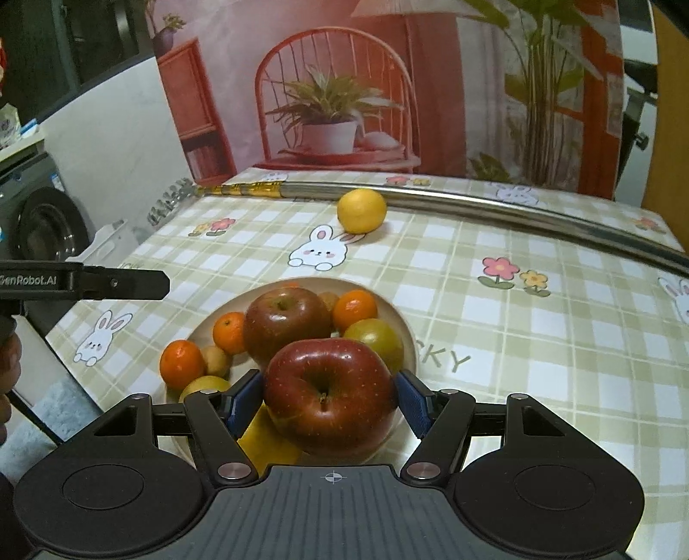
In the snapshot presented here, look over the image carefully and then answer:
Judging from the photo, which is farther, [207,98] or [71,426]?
[207,98]

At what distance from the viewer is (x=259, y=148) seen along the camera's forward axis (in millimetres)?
820

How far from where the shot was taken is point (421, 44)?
1.630ft

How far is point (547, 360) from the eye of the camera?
21.4 cm

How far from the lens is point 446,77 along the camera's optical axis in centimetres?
53.3

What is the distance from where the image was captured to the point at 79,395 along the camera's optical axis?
282mm

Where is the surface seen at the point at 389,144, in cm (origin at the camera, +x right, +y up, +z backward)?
(14.0, 37.4, -69.7)

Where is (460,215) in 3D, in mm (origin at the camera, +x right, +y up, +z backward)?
(173, 114, -395)

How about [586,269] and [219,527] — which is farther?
[586,269]

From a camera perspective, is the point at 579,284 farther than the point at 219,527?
Yes

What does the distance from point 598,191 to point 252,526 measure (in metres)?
0.848

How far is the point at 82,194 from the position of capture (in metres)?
1.150

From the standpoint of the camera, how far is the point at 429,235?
372 mm

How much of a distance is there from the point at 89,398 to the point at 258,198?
1.400 feet

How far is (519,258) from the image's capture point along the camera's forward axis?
0.311 meters

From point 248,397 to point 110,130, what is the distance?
1.554 metres

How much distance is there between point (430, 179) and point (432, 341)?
359 millimetres
